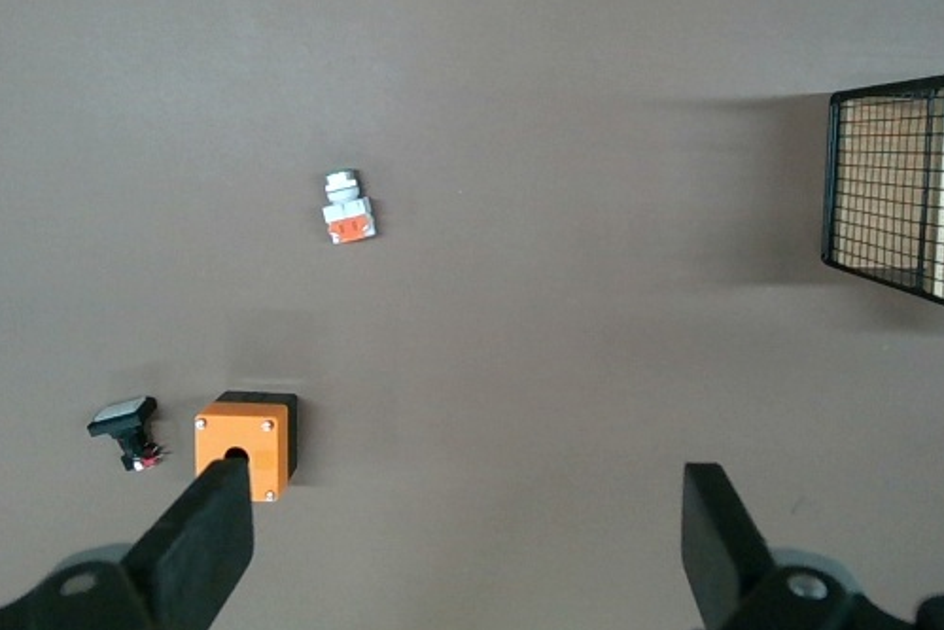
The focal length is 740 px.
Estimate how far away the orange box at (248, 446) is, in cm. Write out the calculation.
Real span ≈ 8.4 cm
Opposite edges: (195, 446), (296, 446)
Span in the image = 296 - 195 = 101 px
Distance = focal length × real span / span in the image = 740 × 8.4 / 101 = 61.5 cm
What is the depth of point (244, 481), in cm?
14.9
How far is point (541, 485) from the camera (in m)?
0.702
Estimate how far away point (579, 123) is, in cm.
66.4
